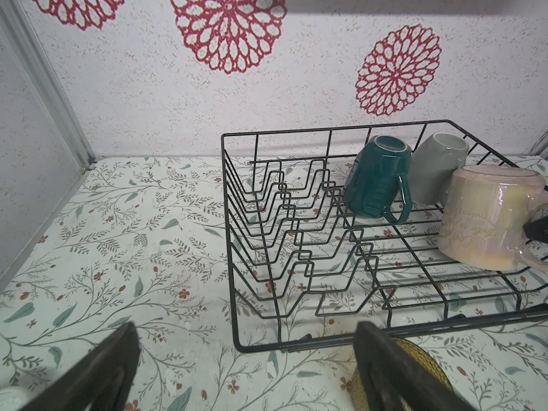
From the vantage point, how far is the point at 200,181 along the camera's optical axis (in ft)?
1.556

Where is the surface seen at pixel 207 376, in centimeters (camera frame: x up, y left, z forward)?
(-18.2, 7.7, 25.7)

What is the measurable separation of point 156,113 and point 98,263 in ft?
1.042

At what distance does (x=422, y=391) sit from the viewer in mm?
63

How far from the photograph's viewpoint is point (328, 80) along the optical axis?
1.631 ft

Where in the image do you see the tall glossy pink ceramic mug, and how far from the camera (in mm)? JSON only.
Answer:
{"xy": [488, 216], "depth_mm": 325}

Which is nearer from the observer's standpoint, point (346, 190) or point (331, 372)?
point (331, 372)

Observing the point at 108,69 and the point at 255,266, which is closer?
the point at 255,266

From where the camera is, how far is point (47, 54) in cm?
39.3

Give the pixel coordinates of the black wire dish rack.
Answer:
(295, 132)

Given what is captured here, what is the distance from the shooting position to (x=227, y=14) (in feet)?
1.302

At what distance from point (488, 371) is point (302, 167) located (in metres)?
0.397

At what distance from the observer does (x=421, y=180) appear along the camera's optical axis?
432 mm

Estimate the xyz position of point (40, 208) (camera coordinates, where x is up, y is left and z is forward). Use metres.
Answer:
(-0.006, 0.463, 0.415)

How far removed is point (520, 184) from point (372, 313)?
0.733 ft

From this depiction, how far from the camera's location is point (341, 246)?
1.289ft

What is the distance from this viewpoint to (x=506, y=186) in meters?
0.302

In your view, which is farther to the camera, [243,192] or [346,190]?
[243,192]

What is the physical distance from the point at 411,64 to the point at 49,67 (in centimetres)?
71.9
